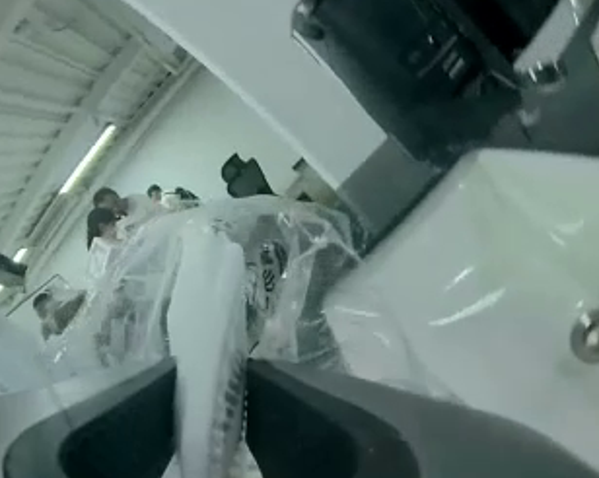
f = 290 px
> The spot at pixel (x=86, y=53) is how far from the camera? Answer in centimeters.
200cm
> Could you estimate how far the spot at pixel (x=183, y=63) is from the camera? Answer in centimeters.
357cm
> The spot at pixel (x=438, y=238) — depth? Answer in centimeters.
36cm
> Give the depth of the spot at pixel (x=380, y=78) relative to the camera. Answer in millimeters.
1143mm
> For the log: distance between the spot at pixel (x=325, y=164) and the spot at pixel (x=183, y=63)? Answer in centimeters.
382cm
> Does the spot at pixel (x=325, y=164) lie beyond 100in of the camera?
nope
